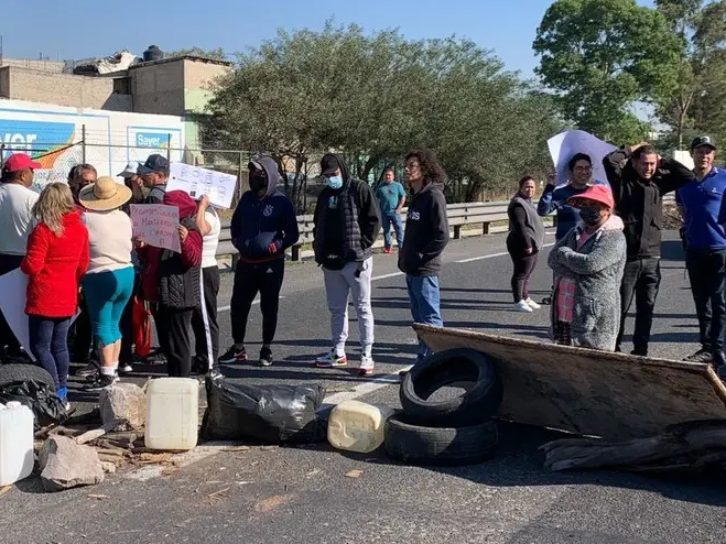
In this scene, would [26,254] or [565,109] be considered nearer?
[26,254]

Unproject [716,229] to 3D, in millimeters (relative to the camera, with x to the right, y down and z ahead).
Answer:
(2914, -358, 8465)

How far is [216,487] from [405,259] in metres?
3.31

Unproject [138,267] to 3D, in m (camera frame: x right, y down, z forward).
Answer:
(-1.99, -0.04, 8.71)

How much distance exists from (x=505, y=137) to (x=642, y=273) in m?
27.0

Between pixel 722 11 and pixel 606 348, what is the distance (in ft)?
197

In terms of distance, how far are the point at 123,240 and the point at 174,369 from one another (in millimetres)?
1147

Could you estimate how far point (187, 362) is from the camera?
796 centimetres

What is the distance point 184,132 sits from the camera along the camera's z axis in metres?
40.2

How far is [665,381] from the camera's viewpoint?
5413 millimetres

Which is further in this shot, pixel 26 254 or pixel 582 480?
pixel 26 254

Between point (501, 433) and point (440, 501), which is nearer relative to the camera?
point (440, 501)

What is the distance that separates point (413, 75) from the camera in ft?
111

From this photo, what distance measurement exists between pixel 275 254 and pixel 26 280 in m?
2.37

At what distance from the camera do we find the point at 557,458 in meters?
5.71

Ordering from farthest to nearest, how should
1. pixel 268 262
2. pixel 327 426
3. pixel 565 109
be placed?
pixel 565 109 > pixel 268 262 > pixel 327 426

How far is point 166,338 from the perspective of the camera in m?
8.00

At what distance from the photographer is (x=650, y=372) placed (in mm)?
5418

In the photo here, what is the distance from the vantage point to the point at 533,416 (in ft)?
20.7

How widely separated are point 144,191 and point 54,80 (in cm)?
4083

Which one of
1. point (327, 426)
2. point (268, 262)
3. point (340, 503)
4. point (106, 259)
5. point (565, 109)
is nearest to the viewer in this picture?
point (340, 503)

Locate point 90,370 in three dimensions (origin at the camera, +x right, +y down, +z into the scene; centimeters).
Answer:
(-233, 84, 845)

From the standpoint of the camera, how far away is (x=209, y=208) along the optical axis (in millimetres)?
8517
